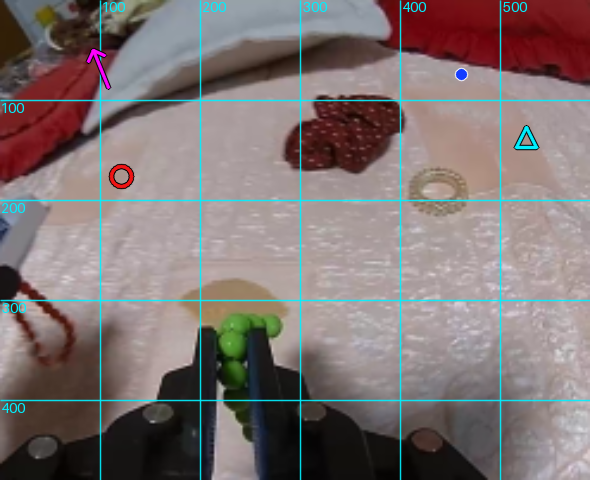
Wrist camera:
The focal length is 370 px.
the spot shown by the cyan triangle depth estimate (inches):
10.0
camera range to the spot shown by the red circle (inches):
14.6
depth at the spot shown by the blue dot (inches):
13.0
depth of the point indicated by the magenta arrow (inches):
29.3
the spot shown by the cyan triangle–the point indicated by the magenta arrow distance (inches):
36.4
